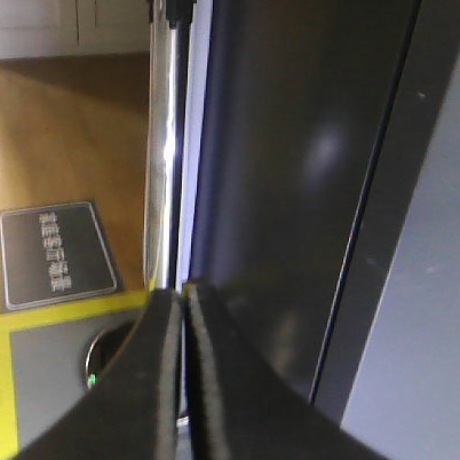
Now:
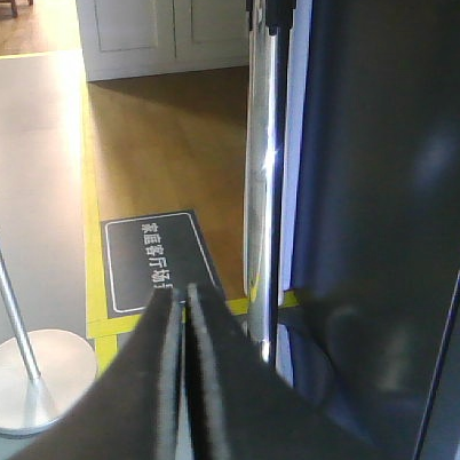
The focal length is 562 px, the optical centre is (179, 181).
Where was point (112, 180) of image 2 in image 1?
[8, 167]
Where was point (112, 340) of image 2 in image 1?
[5, 338]
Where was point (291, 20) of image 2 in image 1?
[191, 14]
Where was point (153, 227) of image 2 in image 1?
[52, 217]
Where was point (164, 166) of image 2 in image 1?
[64, 153]
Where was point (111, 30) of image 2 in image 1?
[9, 7]
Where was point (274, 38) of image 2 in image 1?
[174, 32]
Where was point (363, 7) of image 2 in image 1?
[260, 5]
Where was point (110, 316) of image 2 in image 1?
[2, 313]
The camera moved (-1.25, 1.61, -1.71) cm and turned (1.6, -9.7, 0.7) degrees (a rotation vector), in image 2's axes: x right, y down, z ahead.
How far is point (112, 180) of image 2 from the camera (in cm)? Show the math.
In image 1: (8, 167)
Lens distortion: small
With the camera's turn undone = (8, 167) rotated by (-1.6, 9.7, -0.7) degrees = (108, 184)
Parallax in x = 108 - 112 = -4 px, too small to triangulate
Estimated depth ~ 206.4 cm
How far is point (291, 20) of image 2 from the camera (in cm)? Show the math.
In image 1: (191, 14)
Lens distortion: small
With the camera's turn undone = (191, 14) rotated by (-1.6, 9.7, -0.7) degrees = (285, 27)
Parallax in y = 27 - 20 = 7 px, too small to triangulate
Estimated depth ~ 84.8 cm
